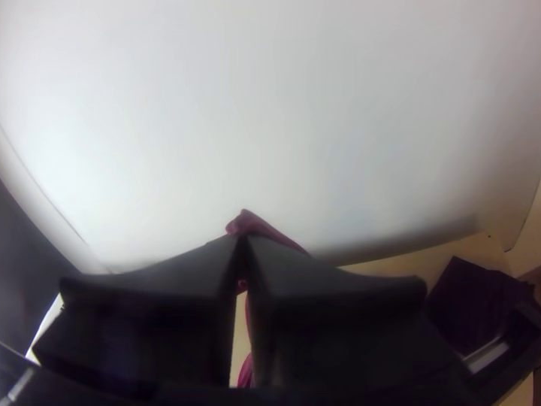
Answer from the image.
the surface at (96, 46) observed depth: 41.2 centimetres
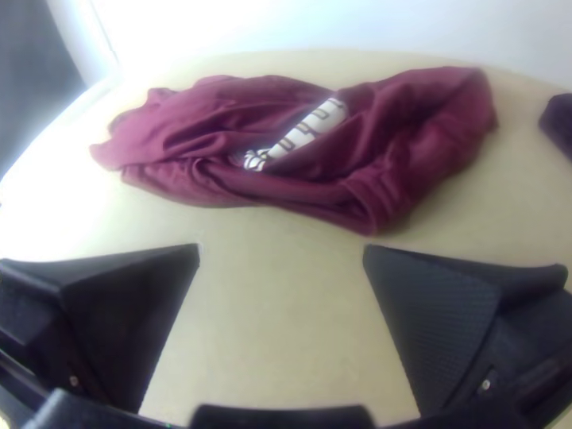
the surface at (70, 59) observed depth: 105.4 centimetres
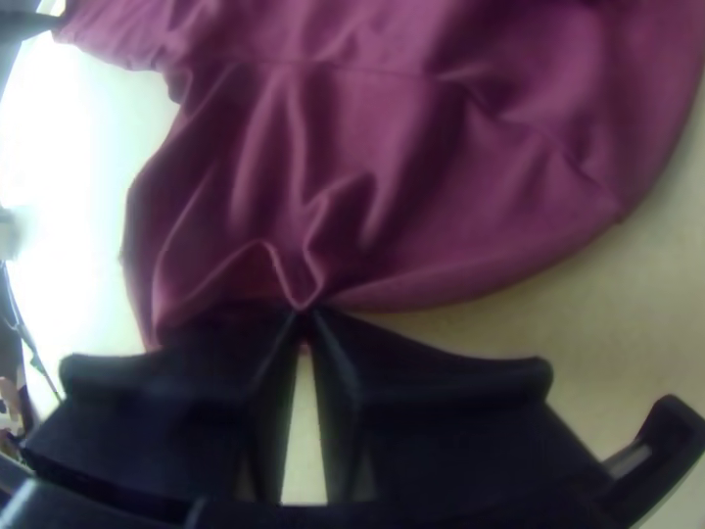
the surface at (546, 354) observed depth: 9.9 centimetres
